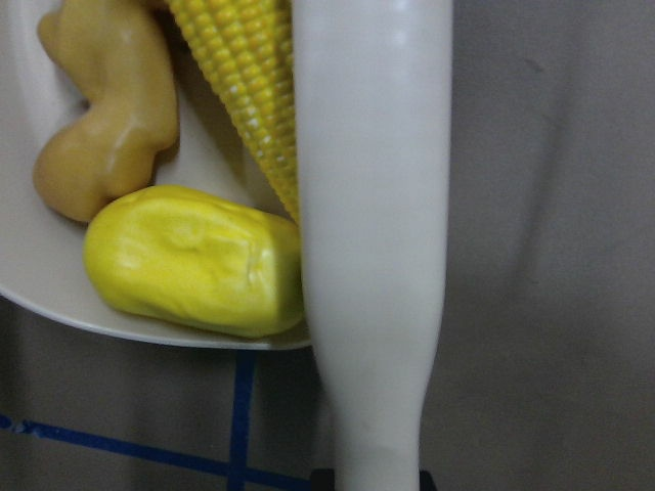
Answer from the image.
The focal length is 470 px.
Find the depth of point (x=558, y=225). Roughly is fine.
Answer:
21 centimetres or so.
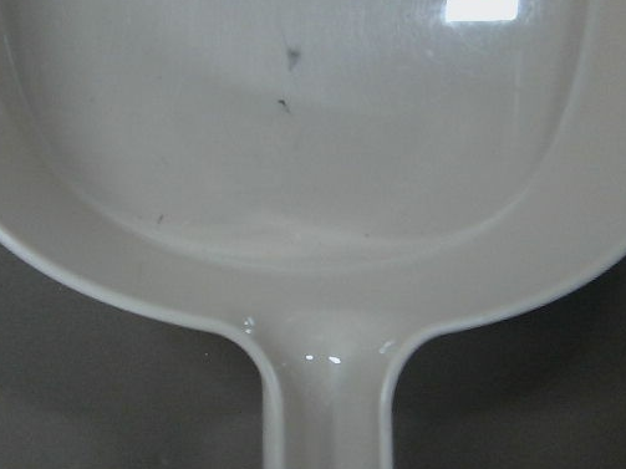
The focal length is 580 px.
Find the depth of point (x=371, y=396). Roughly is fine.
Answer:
14 centimetres or so.
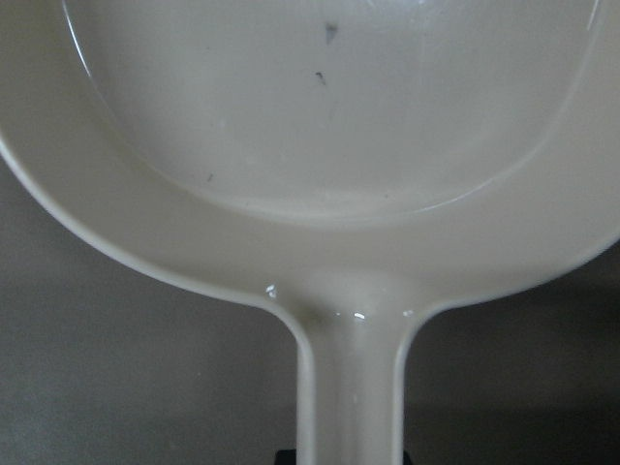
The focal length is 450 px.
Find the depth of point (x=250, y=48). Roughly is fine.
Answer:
17 centimetres or so.
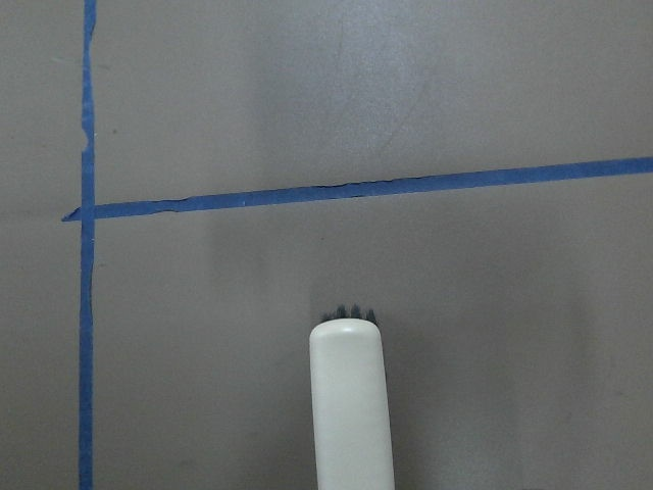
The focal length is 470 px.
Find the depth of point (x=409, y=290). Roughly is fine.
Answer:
30 centimetres or so.
